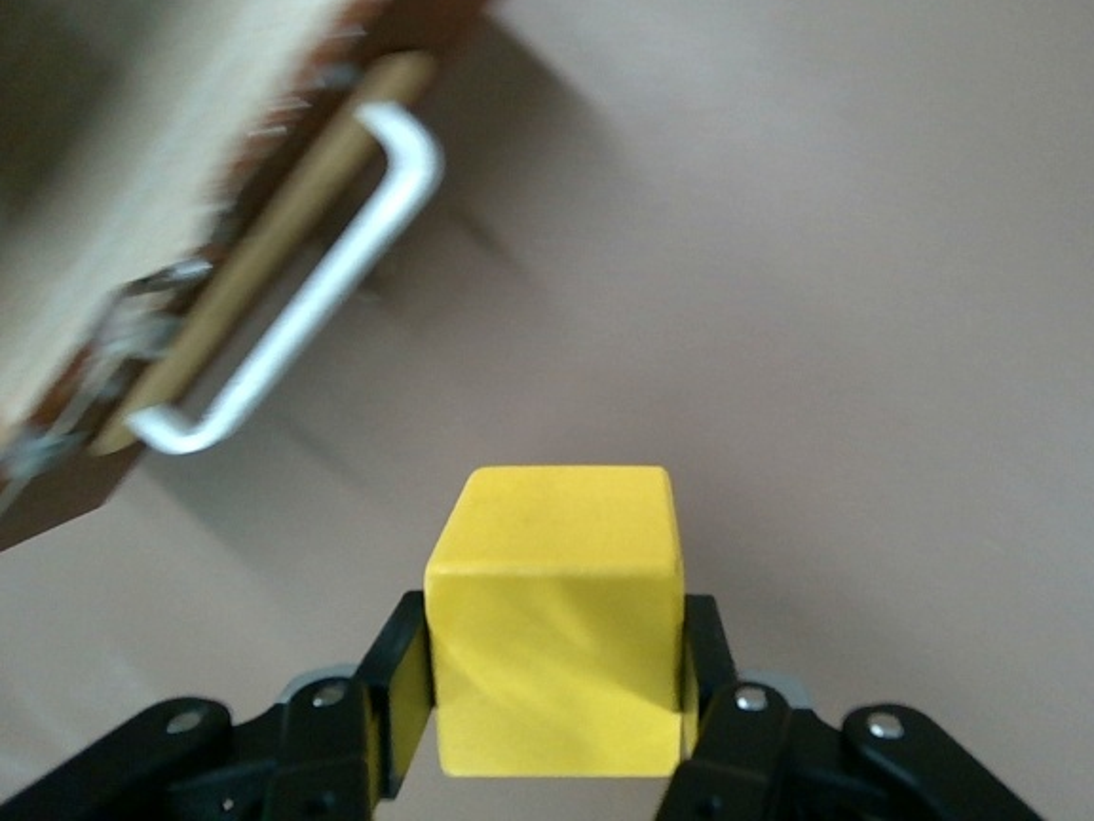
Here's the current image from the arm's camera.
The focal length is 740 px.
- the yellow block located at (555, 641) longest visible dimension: 6.8 cm
